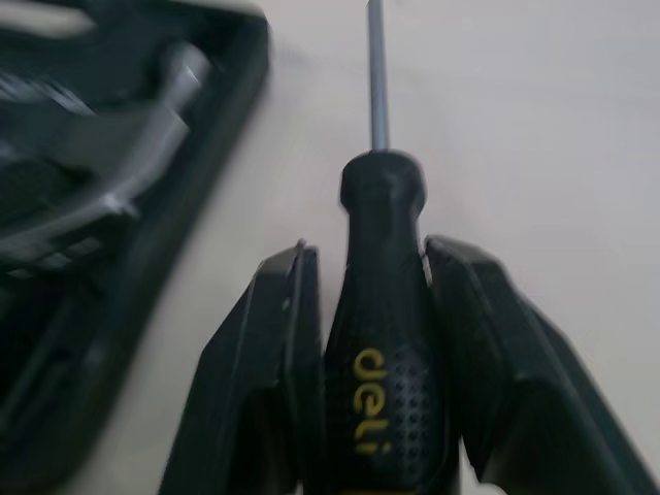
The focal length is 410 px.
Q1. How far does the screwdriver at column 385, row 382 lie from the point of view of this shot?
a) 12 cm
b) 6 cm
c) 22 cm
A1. b

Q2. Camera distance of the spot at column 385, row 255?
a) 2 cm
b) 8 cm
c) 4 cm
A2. b

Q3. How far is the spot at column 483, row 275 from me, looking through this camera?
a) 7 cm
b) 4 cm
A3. a

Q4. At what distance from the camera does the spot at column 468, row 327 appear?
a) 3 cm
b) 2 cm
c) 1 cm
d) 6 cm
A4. d

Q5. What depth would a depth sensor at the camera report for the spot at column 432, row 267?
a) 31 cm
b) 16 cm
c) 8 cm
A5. c

